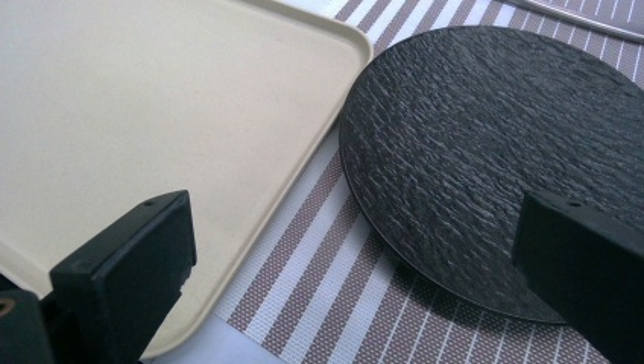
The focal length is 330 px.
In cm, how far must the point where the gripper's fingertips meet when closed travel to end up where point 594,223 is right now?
6.5

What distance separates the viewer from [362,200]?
18.5 centimetres

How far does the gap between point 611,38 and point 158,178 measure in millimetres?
376

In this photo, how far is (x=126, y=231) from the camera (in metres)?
0.069

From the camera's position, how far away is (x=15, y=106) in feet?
0.810

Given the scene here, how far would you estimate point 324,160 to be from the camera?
0.225m

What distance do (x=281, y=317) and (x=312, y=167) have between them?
0.313 ft

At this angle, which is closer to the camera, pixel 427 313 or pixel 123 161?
pixel 427 313

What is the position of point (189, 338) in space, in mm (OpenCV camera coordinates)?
(-71, 84, 175)

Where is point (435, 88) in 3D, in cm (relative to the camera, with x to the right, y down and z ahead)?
(8.1, -6.6, 23.5)

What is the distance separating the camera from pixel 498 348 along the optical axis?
0.559 ft

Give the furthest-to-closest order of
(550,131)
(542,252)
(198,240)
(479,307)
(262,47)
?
(262,47)
(550,131)
(198,240)
(479,307)
(542,252)

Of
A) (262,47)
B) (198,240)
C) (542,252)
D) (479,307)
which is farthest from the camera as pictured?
(262,47)

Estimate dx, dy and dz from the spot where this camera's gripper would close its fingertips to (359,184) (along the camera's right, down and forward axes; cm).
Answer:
(1.3, -0.5, 7.8)

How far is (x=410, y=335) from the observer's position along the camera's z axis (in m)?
0.174

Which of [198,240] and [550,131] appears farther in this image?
[550,131]

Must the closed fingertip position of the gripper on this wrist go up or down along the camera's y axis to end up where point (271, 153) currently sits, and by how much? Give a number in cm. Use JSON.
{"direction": "up", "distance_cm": 2.6}

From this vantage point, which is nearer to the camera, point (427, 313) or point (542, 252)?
point (542, 252)

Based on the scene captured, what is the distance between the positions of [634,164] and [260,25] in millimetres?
289

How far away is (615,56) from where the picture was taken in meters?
0.268

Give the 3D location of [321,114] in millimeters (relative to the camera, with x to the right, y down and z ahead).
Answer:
(0, -49, 242)

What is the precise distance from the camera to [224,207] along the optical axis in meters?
0.210

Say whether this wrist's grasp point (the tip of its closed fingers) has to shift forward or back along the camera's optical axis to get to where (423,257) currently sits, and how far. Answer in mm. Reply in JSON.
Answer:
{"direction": "forward", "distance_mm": 59}

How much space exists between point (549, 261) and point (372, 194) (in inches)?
4.43

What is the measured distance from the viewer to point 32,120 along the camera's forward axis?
0.791 feet

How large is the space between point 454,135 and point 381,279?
4.20 inches

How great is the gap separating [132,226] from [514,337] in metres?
0.189
